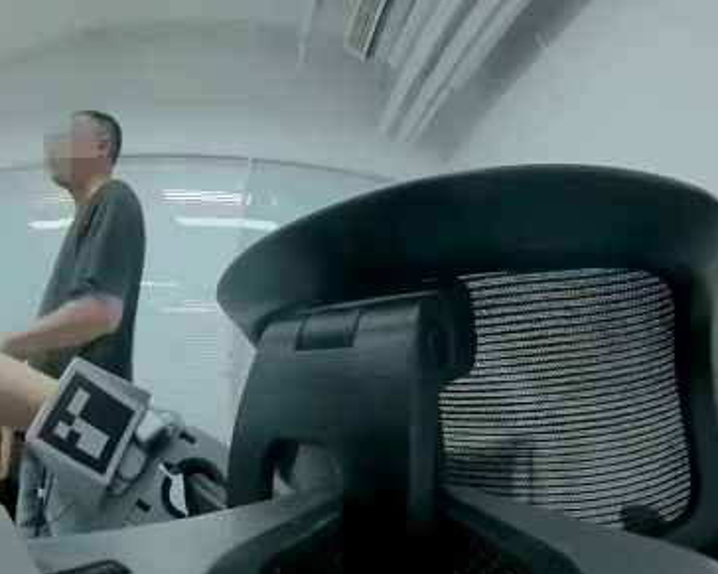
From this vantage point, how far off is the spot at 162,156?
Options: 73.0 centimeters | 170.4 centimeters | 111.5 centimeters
170.4 centimeters
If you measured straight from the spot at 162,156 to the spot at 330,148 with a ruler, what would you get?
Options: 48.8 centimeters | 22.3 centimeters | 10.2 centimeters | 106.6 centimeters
106.6 centimeters
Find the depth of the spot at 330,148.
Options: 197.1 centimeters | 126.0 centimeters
197.1 centimeters
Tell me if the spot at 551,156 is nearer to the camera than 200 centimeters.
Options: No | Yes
Yes
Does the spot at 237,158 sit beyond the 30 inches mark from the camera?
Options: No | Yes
Yes
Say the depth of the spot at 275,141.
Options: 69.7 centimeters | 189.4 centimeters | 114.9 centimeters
189.4 centimeters
